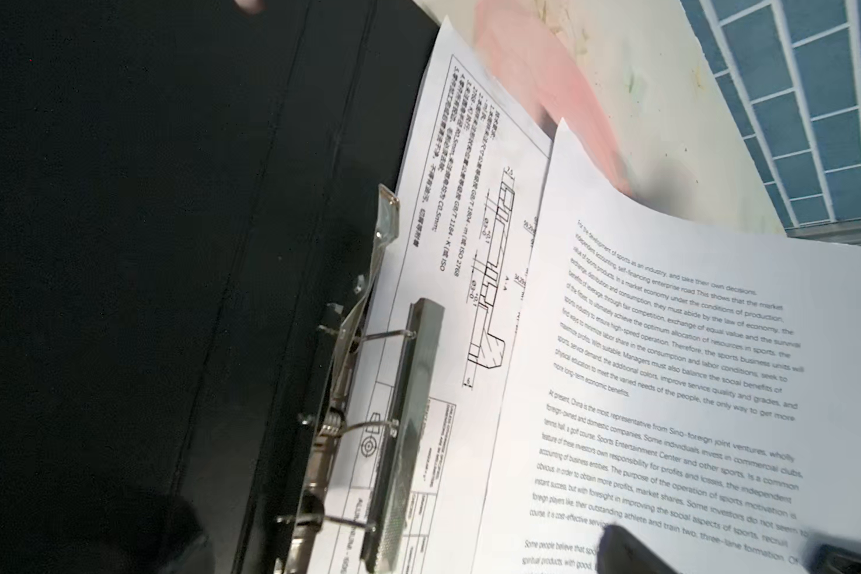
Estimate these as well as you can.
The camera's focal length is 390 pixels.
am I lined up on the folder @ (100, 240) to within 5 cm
Nope
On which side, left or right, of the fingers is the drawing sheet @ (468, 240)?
The drawing sheet @ (468, 240) lies to the gripper's right.
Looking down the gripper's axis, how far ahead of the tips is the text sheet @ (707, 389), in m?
The fingertips would draw level with the text sheet @ (707, 389) after a forward move of 0.107 m.
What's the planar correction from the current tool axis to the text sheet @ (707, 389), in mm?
To line the gripper up with the text sheet @ (707, 389) in its own frame, it should move 166 mm right and 39 mm down.
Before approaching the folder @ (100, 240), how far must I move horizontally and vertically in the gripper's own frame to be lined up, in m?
Aligning the claw with the folder @ (100, 240) in the gripper frame takes 0.064 m left and 0.064 m up.
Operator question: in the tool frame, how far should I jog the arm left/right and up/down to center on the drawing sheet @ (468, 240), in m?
The alignment correction needed for the drawing sheet @ (468, 240) in the tool frame is 0.028 m right and 0.042 m up.
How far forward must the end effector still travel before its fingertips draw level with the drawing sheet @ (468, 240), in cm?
Along the tool axis, the drawing sheet @ (468, 240) sits beyond the tool tip by 9.1 cm.
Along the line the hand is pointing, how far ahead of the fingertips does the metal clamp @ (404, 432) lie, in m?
Counting only the direction the gripper points, the metal clamp @ (404, 432) is ahead of the jaw tips by 0.023 m.
